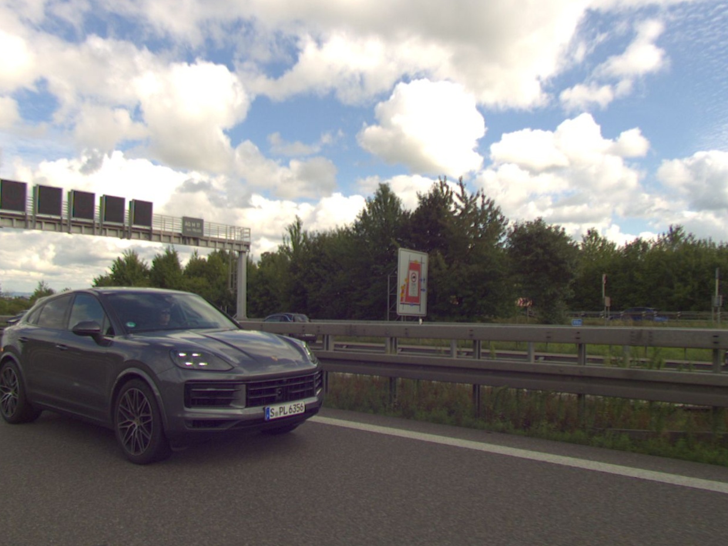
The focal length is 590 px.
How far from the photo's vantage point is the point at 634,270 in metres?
55.7

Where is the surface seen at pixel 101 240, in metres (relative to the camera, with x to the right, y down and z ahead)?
(-15.43, -1.86, 33.68)

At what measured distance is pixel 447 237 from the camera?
40.3 meters

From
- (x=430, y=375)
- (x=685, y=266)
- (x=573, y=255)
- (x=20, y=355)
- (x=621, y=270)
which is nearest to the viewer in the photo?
(x=20, y=355)

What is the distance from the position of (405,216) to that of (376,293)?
18.9 ft

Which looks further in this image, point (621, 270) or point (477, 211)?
point (621, 270)

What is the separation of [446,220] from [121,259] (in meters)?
38.8

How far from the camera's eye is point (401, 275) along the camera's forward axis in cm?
3836

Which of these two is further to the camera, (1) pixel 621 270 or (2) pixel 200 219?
(1) pixel 621 270

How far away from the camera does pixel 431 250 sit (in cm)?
3910

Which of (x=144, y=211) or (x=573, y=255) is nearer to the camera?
(x=573, y=255)

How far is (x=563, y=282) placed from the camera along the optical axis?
32.5m

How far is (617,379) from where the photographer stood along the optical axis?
6415 millimetres

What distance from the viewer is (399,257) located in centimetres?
3672

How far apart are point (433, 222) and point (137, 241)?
1886cm

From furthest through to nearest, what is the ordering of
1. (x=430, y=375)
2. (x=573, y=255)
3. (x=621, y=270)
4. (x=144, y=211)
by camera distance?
(x=621, y=270), (x=144, y=211), (x=573, y=255), (x=430, y=375)

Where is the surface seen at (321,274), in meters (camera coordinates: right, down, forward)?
(-3.37, 0.12, 45.60)

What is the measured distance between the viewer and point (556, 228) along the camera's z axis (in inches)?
1317

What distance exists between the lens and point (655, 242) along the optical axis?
5811 centimetres

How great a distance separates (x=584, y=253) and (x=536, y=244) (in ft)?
8.83

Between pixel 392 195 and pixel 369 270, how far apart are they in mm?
5288

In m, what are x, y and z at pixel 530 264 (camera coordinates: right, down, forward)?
(8.93, -0.45, 32.37)

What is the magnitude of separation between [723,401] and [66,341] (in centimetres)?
706
